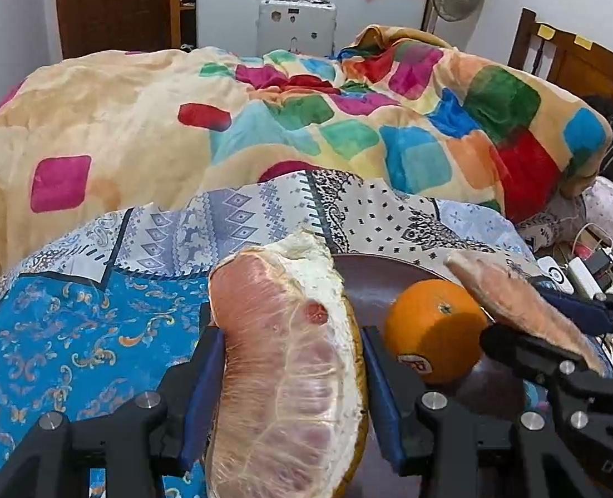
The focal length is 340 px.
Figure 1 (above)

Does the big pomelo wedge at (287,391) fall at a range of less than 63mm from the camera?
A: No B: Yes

A: No

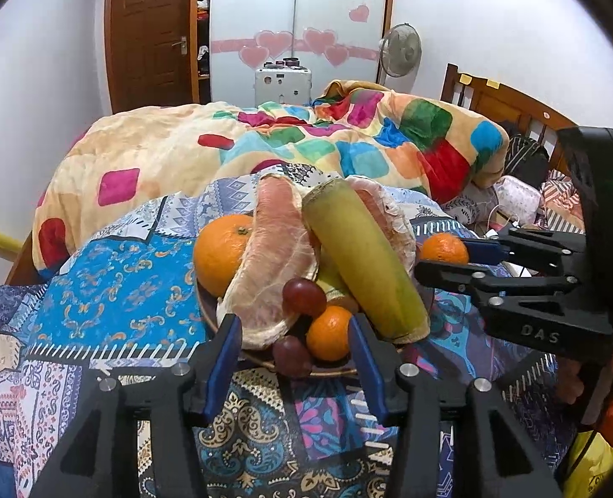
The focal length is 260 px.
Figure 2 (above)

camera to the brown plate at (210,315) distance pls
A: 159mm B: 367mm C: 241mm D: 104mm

A: 159mm

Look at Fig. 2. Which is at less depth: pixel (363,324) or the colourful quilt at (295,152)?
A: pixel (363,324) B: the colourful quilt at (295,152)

A: pixel (363,324)

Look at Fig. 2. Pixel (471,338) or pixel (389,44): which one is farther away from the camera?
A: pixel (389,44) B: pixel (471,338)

A: pixel (389,44)

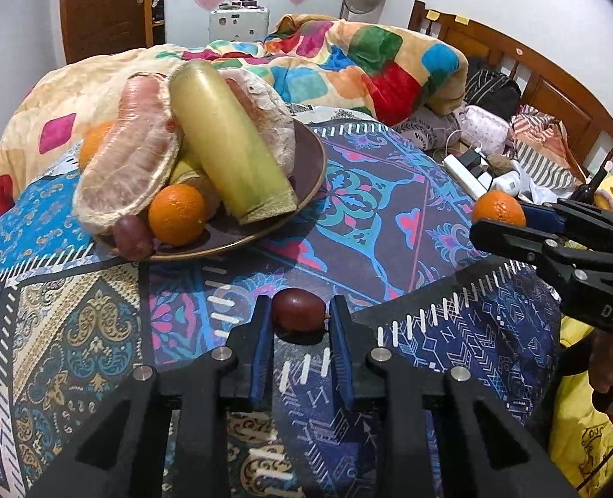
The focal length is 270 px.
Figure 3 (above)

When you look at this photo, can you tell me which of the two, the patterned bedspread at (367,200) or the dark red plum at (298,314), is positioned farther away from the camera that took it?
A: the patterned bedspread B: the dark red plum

A: the patterned bedspread

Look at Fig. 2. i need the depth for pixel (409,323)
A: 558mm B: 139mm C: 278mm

B: 139mm

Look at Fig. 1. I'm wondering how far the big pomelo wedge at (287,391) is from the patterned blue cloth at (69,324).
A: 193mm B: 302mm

A: 193mm

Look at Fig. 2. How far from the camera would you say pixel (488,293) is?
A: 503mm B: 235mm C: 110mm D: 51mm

C: 110mm

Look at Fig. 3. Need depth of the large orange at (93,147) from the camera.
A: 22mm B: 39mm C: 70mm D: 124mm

D: 124mm

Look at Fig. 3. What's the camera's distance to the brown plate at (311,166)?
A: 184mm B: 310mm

A: 184mm

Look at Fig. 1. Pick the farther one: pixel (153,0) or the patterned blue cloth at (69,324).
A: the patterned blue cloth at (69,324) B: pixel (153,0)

B: pixel (153,0)

